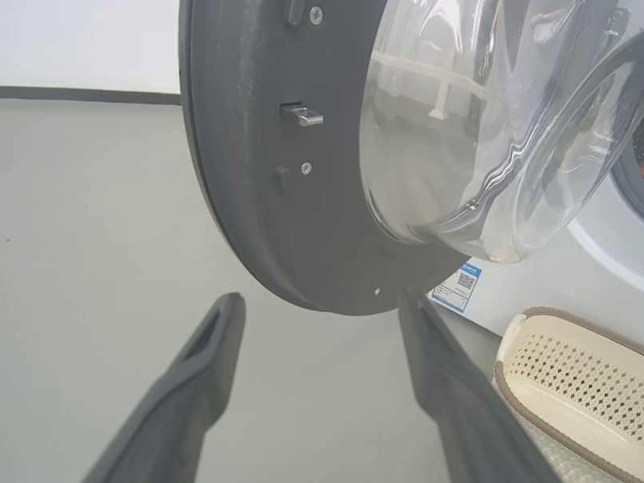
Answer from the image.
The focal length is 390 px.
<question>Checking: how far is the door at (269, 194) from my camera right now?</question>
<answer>About 8.0 inches.</answer>
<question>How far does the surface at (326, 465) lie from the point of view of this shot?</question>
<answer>About 19.0 inches.</answer>
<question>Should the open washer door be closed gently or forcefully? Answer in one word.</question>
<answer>Gently</answer>
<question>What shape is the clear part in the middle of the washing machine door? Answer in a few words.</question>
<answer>A rounded, bulging bowl</answer>
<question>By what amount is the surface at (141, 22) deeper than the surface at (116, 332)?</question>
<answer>About 23.9 inches.</answer>
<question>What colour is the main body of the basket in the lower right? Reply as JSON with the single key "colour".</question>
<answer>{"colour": "cream"}</answer>
